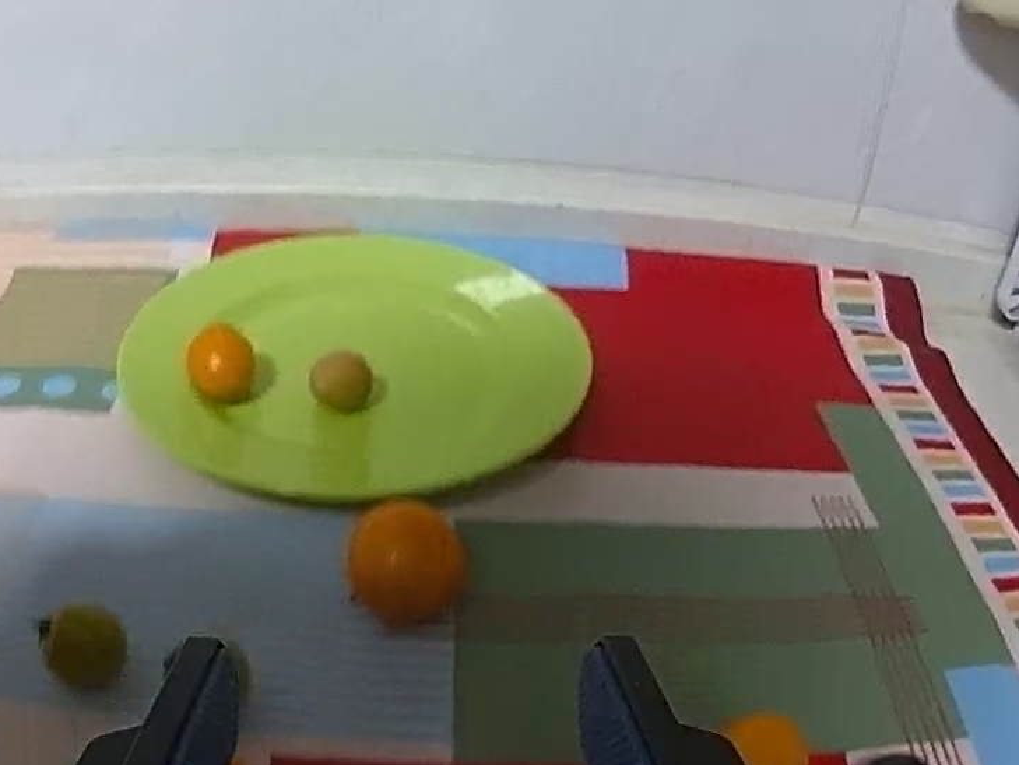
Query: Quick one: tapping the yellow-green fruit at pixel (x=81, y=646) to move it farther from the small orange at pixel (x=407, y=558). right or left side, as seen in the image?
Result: right
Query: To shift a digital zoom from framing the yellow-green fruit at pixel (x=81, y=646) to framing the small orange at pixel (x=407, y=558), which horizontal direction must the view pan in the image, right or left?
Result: right
